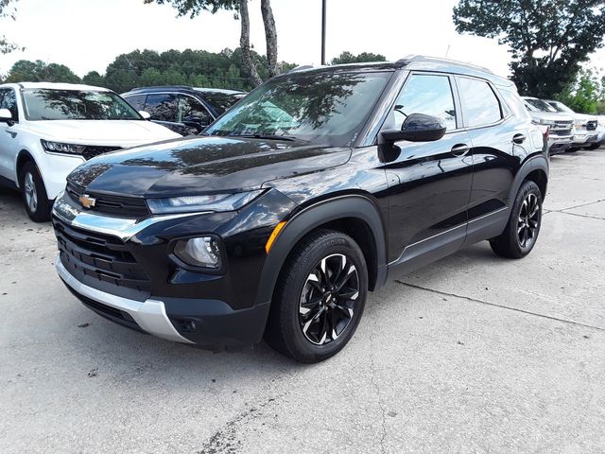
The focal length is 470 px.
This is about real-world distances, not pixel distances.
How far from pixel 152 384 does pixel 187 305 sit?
69 centimetres

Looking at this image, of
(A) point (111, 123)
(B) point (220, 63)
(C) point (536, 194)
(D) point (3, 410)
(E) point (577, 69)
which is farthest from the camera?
(B) point (220, 63)

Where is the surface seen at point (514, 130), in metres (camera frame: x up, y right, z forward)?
(0.86, 1.91, 4.25)

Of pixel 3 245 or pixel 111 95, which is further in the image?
pixel 111 95

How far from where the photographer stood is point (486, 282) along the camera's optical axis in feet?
13.5

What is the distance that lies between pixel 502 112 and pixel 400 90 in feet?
5.09

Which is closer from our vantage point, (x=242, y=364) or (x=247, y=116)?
(x=242, y=364)

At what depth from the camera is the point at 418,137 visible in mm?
2836

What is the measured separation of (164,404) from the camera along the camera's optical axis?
8.05 feet

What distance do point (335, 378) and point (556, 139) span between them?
1349 centimetres

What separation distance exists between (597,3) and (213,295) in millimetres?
30471

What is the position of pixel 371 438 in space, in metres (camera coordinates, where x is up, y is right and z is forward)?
(-0.99, 0.32, 2.20)

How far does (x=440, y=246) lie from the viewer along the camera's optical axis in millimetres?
3506

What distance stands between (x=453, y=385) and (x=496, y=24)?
30.0 meters

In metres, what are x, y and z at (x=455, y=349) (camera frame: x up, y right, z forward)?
(-0.78, 0.97, 2.99)

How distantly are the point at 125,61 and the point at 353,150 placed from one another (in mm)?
77604

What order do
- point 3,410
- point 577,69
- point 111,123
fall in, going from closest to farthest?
point 3,410, point 111,123, point 577,69

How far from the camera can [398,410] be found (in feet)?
7.88

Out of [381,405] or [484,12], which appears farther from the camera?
[484,12]

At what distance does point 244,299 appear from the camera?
2.30m

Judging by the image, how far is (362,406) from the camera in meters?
2.43

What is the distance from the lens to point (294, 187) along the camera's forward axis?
2461 millimetres

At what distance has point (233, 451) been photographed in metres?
2.12
